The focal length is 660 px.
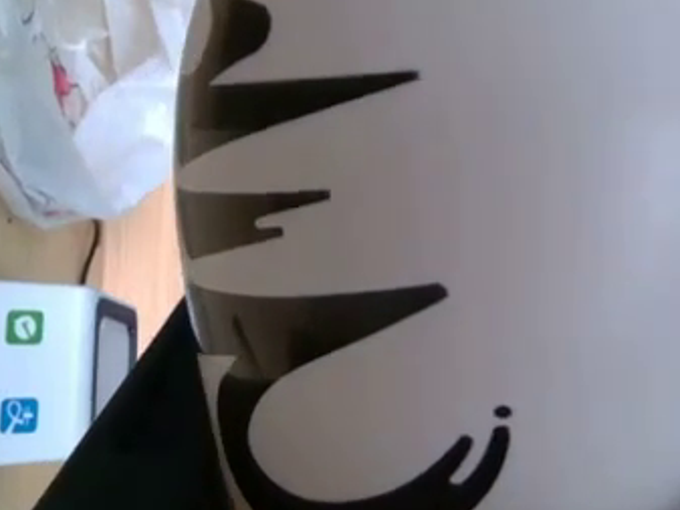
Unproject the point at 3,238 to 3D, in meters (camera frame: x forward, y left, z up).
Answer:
(0.412, 0.198, 0.009)

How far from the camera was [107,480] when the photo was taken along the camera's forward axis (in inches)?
3.03

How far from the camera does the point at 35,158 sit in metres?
0.399

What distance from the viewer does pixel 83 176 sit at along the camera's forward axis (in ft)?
1.457

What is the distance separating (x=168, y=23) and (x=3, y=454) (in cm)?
38.3

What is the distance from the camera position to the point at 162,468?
7.9 centimetres

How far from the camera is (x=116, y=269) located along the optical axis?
2.408 feet

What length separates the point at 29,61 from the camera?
356mm

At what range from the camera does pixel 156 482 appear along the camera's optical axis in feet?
0.253

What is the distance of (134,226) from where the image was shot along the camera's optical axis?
2.436ft

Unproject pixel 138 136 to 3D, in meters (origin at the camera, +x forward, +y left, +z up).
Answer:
(0.572, 0.165, 0.098)

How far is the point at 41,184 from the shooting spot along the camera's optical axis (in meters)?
0.414

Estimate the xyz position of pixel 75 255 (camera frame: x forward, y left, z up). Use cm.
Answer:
(59.6, 22.6, -0.1)
